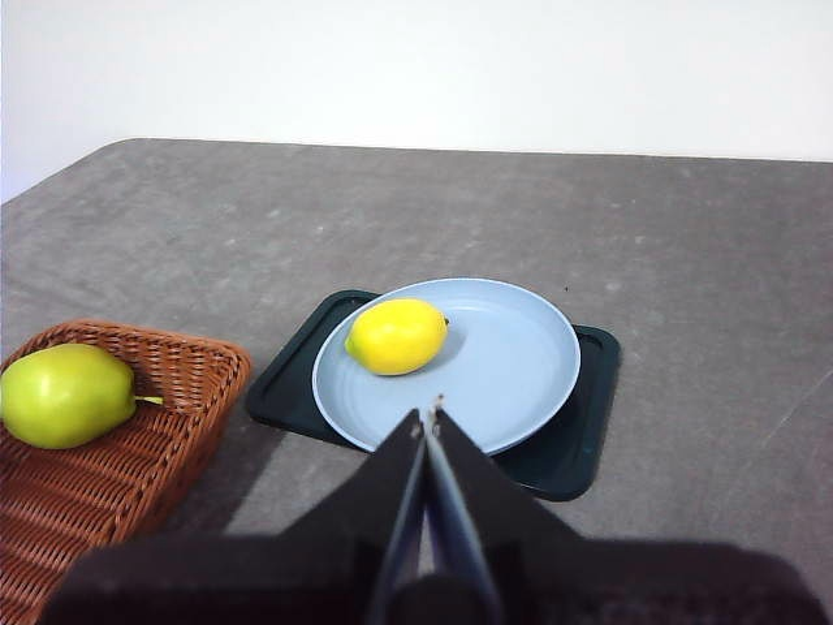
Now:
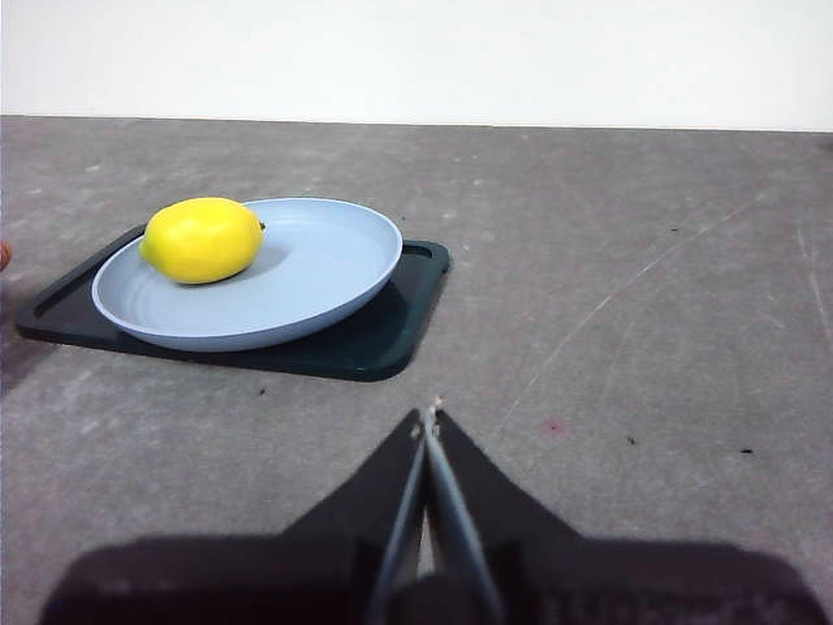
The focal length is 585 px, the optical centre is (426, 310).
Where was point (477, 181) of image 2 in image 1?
[639, 238]
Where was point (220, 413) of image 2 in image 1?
hidden
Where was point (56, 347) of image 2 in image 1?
[283, 433]
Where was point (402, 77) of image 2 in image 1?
[556, 108]
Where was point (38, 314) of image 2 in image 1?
[263, 397]
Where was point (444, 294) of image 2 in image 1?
[617, 395]
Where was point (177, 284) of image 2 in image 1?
[375, 374]
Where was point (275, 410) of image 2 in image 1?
hidden
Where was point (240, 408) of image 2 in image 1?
hidden
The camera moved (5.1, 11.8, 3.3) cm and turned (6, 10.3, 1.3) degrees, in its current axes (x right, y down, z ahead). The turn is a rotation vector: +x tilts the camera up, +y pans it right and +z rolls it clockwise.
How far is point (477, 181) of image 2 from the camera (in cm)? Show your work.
Same point in image 1: (639, 238)
Lens distortion: small
Corrected for the turn = (639, 238) rotated by (-6, -10.3, -1.3) degrees = (524, 298)
Disparity in y = 298 - 181 = 117 px
Pixels from centre = 298 - 310 = -12 px
Depth = (focal length × move down - pixels from centre × move ahead) / disparity = (585 × 11.8 - (-12) × 3.3) / 117 = (6903 - (-39.6)) / 117 = 6942.6 / 117 = 59.3 cm
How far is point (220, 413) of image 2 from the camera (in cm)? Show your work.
Same point in image 1: hidden, so can't triangulate
Depth by eye ≈ 31.5 cm
